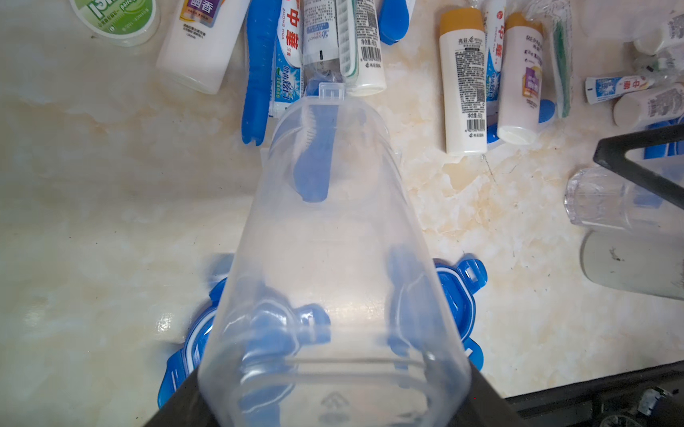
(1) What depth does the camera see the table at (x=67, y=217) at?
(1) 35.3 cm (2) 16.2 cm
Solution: 2
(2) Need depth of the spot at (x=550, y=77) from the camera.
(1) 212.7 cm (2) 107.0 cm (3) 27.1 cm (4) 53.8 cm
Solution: 3
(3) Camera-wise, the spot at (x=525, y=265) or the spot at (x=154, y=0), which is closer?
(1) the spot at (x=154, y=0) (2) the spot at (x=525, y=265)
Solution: 1
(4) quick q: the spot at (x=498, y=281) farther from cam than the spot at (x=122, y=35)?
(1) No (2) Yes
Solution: 2
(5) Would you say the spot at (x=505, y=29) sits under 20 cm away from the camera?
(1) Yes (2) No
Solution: 2
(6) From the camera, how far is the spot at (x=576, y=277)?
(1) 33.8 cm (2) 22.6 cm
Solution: 1
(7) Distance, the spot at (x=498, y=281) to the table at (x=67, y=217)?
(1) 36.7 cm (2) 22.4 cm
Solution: 1
